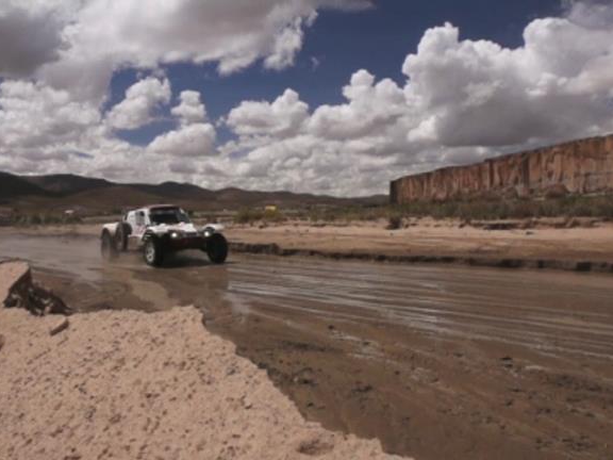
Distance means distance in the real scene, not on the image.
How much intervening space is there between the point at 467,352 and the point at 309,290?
196 inches

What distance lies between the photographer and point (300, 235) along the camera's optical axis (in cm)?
2732

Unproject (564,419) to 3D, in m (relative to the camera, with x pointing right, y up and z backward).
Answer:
(1.82, -1.33, -4.42)

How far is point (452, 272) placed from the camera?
13.9 m

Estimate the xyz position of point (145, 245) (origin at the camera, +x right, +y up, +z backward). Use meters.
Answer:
(-4.04, -0.39, -15.30)

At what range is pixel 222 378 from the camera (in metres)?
3.80

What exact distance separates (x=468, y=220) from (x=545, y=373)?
80.9 feet

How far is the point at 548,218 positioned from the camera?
27.0 metres

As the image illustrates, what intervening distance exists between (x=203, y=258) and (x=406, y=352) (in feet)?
39.9

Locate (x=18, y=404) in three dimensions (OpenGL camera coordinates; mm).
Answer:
(-2054, -1242, -4323)

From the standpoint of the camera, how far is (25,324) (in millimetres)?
5554

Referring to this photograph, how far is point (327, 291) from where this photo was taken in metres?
10.8

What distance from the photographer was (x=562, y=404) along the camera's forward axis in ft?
15.6

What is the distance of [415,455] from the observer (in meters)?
3.75

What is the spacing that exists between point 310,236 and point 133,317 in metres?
21.6

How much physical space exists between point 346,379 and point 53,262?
1370 cm

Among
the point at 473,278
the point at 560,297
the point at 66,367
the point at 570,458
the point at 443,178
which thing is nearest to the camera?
the point at 570,458

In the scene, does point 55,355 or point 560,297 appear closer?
point 55,355

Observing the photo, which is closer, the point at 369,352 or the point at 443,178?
the point at 369,352

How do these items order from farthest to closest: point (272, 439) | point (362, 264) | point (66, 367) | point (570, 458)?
point (362, 264) → point (66, 367) → point (570, 458) → point (272, 439)

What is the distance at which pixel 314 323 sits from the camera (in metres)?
7.75

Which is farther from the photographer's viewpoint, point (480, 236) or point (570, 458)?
point (480, 236)

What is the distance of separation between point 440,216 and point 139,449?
3266 centimetres
